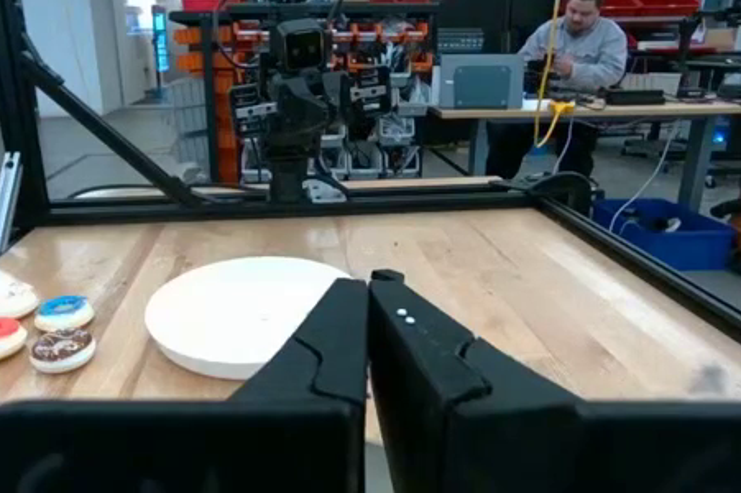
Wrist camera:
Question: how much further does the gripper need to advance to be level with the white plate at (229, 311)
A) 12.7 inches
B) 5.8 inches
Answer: A

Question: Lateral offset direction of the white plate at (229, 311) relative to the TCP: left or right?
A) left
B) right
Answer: A

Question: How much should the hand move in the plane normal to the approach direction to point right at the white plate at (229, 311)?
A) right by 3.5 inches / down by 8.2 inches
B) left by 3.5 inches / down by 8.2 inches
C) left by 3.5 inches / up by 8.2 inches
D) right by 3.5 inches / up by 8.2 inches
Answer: B

